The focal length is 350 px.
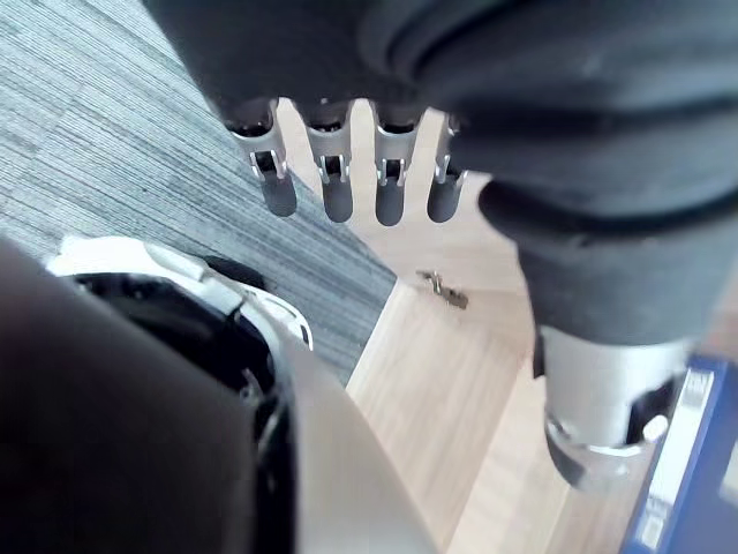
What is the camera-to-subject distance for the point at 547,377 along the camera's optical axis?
76 mm

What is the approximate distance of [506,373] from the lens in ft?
2.597

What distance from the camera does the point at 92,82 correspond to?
0.512 metres

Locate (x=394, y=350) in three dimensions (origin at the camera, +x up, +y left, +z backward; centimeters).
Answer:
(-12.2, -2.7, -67.4)

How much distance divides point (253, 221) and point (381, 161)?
540 mm

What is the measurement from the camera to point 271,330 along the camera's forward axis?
0.339 ft

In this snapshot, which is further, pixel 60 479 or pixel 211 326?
pixel 211 326

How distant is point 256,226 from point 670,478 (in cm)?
64.5

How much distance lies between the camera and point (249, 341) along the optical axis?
10.9cm

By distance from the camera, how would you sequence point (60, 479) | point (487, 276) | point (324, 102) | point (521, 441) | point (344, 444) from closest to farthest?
point (60, 479), point (324, 102), point (344, 444), point (487, 276), point (521, 441)

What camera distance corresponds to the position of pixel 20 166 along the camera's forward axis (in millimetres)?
479

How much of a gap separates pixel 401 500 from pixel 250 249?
1.898ft

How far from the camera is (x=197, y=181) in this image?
57.7 cm

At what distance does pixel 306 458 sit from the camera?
0.080 metres

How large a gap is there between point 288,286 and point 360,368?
0.212 m

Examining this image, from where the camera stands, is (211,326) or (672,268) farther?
(211,326)

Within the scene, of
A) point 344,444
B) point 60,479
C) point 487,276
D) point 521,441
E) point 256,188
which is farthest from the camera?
point 521,441

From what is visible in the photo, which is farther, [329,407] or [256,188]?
[256,188]

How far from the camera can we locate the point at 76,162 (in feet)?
1.665

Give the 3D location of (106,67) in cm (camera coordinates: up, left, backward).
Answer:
(32.5, 40.8, -51.9)

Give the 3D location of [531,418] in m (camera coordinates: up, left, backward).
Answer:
(-0.275, -0.314, -0.737)

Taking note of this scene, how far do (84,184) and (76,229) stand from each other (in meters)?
0.067
